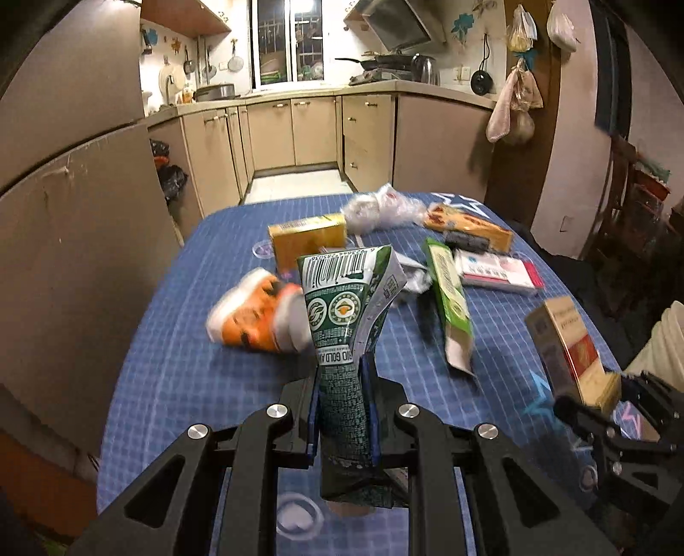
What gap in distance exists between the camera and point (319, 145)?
2186mm

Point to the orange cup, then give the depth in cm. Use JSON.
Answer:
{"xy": [256, 314], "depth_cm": 22.1}

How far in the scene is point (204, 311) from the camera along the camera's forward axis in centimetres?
27.0

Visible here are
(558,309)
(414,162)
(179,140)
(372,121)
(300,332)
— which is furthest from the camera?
(372,121)

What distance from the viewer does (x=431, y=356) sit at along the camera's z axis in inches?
8.80

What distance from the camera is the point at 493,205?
1076 millimetres

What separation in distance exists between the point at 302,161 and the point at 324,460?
2.567m

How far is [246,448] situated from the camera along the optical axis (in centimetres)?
5.5

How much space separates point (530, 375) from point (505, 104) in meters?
1.013

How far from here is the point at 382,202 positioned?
13.90 inches

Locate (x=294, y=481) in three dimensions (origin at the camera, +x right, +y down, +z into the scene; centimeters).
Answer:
(-3.3, 13.4, 14.7)

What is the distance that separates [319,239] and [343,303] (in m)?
0.219

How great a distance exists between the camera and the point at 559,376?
0.388 ft

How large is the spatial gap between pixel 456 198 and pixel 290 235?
0.402 meters

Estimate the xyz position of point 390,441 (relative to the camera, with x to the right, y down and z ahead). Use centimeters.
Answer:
(1.4, 4.2, 6.3)

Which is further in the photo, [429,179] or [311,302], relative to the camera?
[429,179]

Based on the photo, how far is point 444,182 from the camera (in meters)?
1.044

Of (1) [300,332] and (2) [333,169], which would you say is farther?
(2) [333,169]
